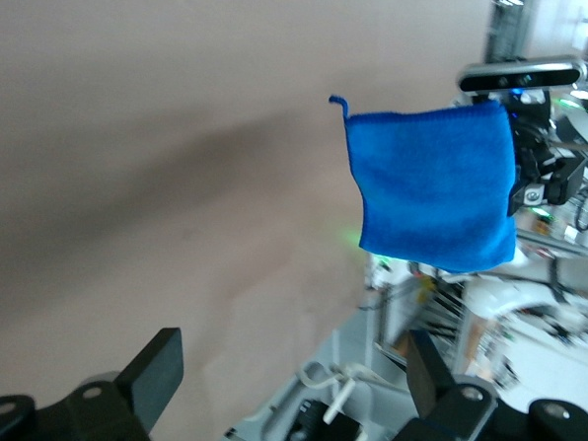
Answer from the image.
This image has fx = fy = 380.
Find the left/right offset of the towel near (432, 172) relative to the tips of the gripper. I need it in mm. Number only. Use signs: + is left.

-112

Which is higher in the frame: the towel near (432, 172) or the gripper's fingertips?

the towel near (432, 172)

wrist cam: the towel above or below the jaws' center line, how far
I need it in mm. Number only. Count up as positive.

79

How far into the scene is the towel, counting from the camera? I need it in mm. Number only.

343

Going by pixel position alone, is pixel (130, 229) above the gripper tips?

yes

